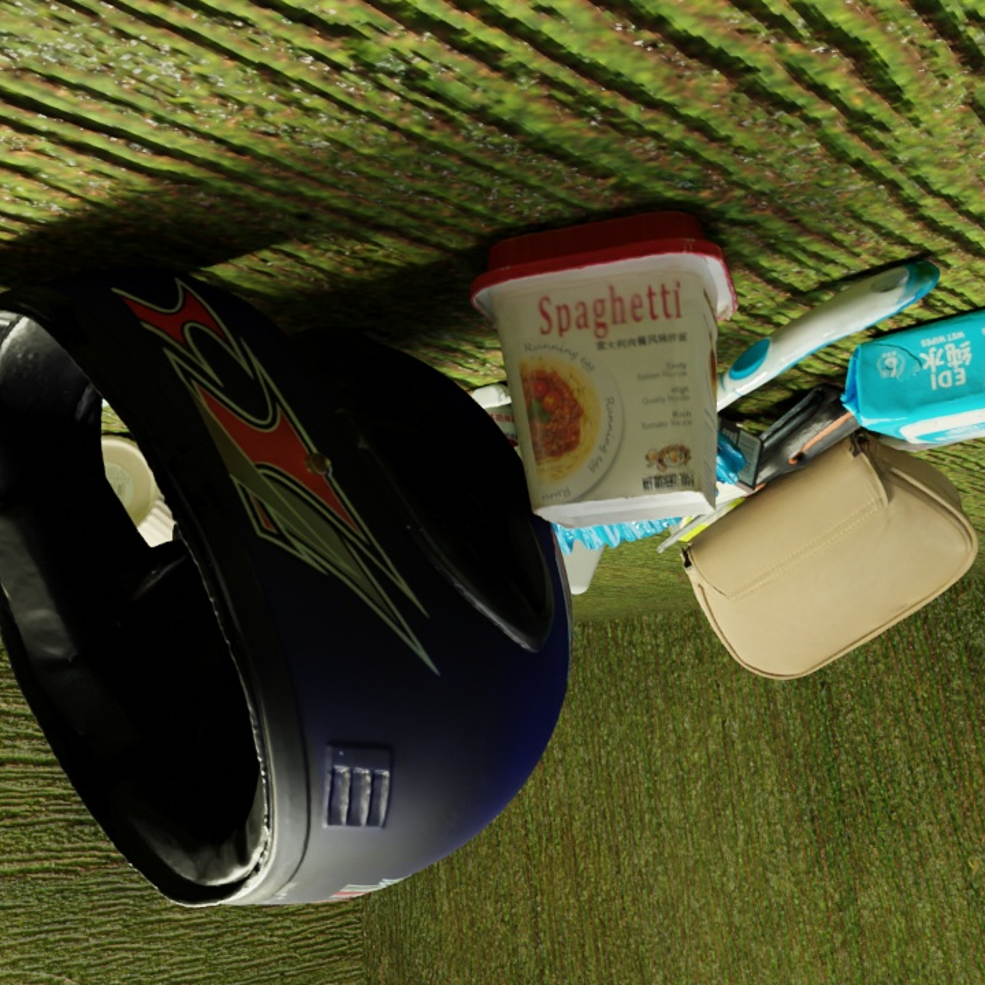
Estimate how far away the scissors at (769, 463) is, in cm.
90.5
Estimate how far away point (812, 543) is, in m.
0.898
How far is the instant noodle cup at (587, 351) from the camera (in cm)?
58.6
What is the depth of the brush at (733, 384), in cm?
73.2
